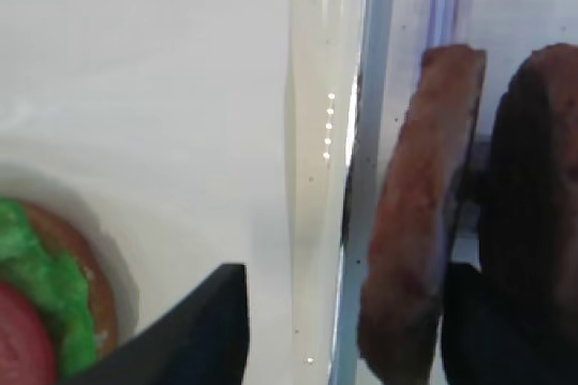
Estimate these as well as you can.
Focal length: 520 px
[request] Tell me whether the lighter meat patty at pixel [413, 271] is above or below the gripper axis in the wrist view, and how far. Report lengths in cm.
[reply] Up: 1.6 centimeters.
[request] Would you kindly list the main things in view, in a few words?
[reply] Gripper fingers, two brown patty-like pieces, partial bun with green and red layers, white surface
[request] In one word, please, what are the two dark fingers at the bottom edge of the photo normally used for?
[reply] Gripping
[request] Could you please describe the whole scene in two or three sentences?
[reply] This is a blurry close-up with two dark gripper fingers reaching in from the bottom edge. On the right, two brown pieces that look like patties, one lighter and one darker, are next to each other in what looks like a clear or pale container. On the left is a white surface, with part of a bun topped with something green like lettuce and a red round piece in the lower corner.
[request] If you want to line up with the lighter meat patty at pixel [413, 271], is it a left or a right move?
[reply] Right.
